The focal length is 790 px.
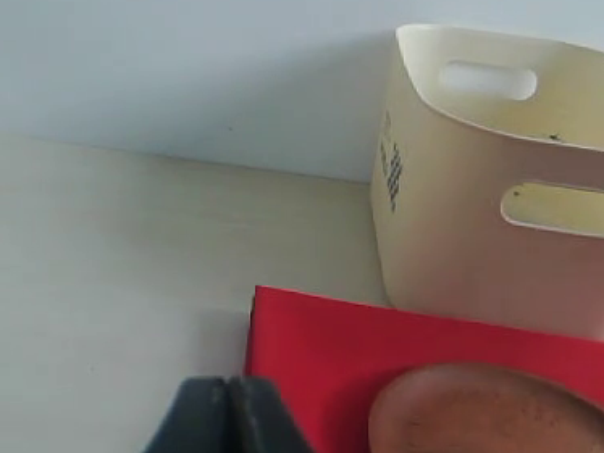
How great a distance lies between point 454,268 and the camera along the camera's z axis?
503 mm

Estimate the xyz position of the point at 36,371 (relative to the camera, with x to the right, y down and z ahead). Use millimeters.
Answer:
(-144, 79, 421)

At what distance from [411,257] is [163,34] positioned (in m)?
0.283

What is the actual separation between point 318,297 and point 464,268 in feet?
0.298

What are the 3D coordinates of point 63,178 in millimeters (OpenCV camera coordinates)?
(-191, -39, 625)

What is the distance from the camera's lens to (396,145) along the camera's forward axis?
57.3 centimetres

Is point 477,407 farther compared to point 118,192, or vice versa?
point 118,192

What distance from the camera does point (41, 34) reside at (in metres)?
0.641

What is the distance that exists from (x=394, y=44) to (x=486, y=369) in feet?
0.959

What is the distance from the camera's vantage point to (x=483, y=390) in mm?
448

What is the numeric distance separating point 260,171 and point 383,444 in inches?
13.94

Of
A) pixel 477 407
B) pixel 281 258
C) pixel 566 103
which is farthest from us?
pixel 566 103

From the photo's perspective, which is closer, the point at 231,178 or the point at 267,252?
the point at 267,252

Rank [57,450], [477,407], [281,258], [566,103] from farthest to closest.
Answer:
1. [566,103]
2. [281,258]
3. [477,407]
4. [57,450]

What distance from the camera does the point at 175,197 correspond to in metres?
0.629

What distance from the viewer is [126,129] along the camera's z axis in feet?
2.232

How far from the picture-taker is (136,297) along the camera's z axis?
49.5 centimetres

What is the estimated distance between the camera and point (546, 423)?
1.428ft

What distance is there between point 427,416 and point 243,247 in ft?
0.667

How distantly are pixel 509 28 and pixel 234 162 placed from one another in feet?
0.823

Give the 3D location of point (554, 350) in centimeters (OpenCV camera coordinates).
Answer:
(15.3, 7.6, 50.6)

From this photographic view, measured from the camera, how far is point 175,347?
458 millimetres
